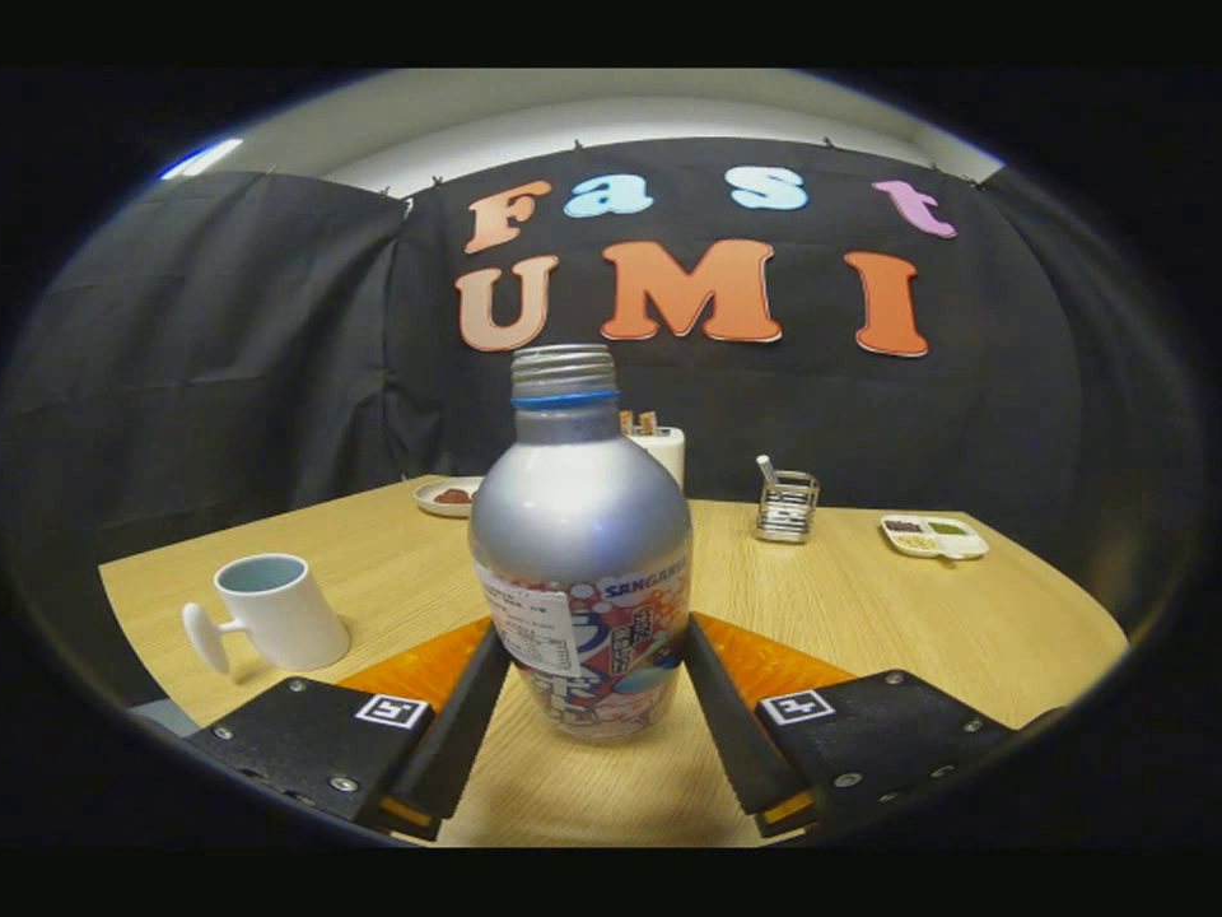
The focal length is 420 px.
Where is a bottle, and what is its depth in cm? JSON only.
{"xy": [579, 513], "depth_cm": 10.1}
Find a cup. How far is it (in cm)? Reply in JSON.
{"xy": [665, 443], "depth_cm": 53.6}
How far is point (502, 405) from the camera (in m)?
1.000
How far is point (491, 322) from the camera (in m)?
0.950
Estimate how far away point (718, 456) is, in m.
0.849
